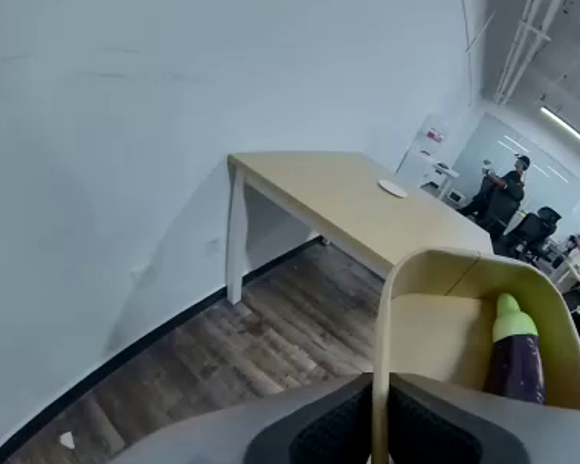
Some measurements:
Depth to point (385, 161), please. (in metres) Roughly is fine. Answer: ~1.90 metres
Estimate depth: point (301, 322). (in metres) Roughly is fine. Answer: ~1.17 metres
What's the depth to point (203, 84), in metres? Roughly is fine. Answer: ~0.58 metres
